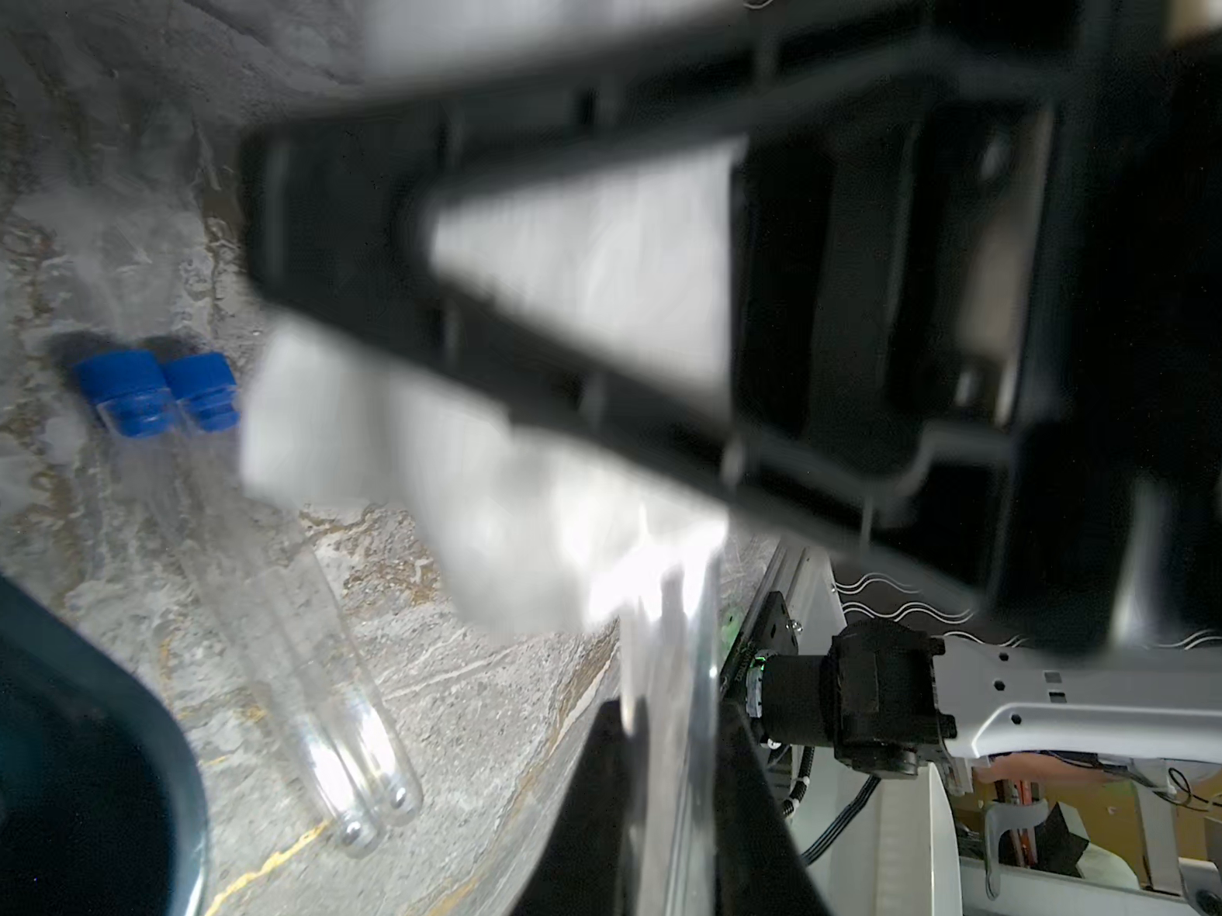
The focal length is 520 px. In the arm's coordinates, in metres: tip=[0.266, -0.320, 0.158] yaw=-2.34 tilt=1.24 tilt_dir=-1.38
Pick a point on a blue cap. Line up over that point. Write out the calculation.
Blue cap: pixel (199, 376)
Going straight down, the gripper lands at: (280, 718)
Error right in the picture ≈ -0.051 m
Error up in the picture ≈ 0.086 m
Picture right, in the arm's axes = (cos(yaw), sin(yaw)) = (cos(-2.34), sin(-2.34)) = (-0.696, -0.718)
Picture up, in the arm's axes = (-sin(yaw), cos(yaw)) = (0.718, -0.696)
Move = error right × picture right + error up × picture up = -0.051 × (-0.696, -0.718) + 0.086 × (0.718, -0.696) = (0.097, -0.023) m
New position = tip + move = (0.266, -0.320) + (0.097, -0.023) = (0.363, -0.343) m
Length of the move = √(0.097² + (-0.023)²) = 0.100 m
Lined up already (within 0.02 m)? 0.100 ≥ 0.02, so no
